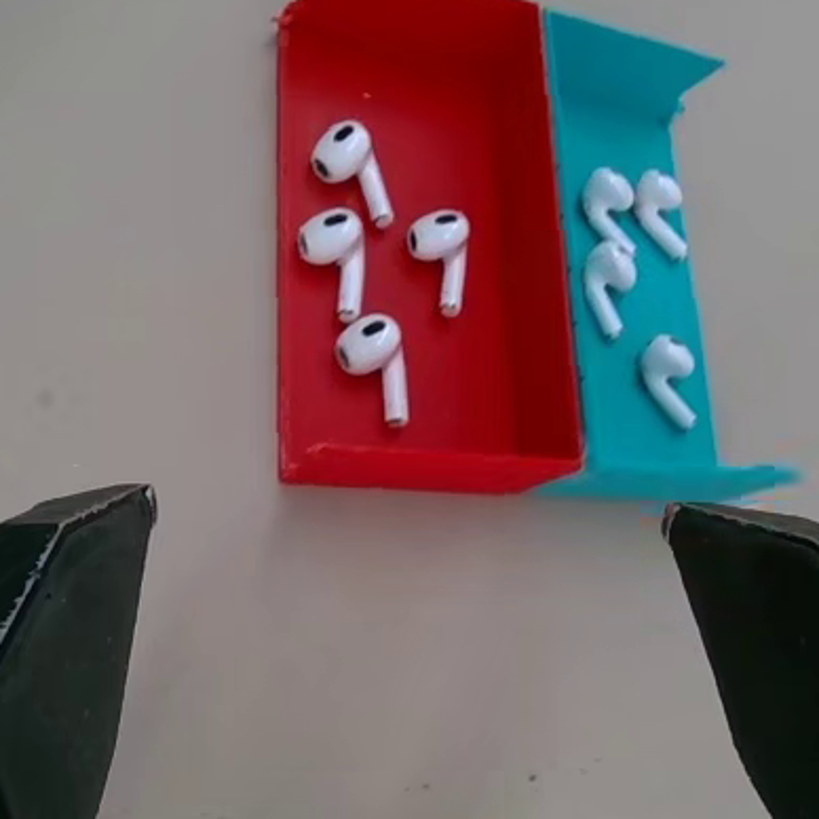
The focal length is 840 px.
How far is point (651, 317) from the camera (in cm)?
27.2
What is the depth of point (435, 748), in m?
0.211
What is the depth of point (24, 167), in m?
0.216
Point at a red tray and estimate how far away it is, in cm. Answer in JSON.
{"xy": [414, 53], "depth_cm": 26.1}
